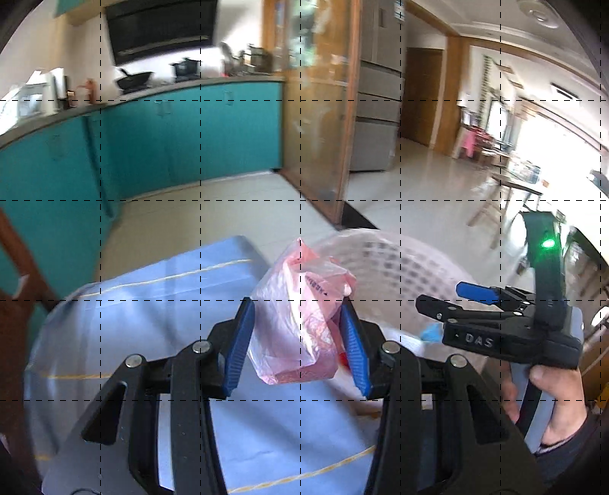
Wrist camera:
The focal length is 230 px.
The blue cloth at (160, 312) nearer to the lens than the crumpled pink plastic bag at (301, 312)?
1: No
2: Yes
1
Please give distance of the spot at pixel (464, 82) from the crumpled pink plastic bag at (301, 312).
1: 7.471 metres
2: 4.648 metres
2
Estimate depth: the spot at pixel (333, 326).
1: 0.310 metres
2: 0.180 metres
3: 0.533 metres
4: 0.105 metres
4
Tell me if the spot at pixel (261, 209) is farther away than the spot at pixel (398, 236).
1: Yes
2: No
1
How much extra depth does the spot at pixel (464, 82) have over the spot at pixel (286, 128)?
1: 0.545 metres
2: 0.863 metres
2
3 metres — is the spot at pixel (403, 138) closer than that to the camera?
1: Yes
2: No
2
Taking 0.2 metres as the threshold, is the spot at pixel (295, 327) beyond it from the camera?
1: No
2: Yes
1
